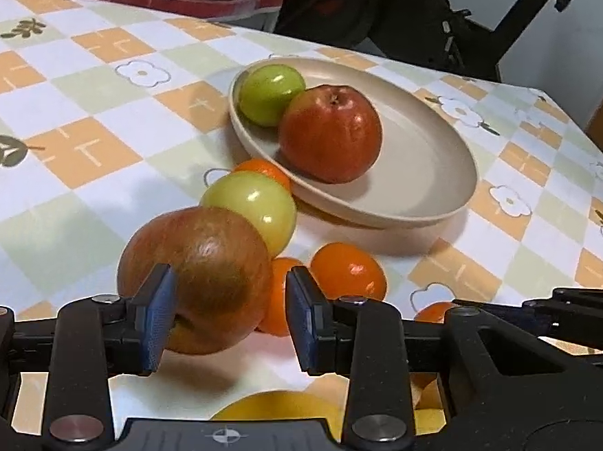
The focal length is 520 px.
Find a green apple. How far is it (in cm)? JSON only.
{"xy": [251, 195], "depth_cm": 23.9}
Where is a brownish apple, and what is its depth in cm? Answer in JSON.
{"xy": [331, 130], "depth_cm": 30.8}
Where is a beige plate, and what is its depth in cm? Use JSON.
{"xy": [423, 176], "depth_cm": 37.2}
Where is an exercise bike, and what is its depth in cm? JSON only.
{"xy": [342, 0], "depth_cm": 139.1}
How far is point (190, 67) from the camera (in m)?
0.430
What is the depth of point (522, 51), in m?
1.327
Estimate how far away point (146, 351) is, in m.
0.102
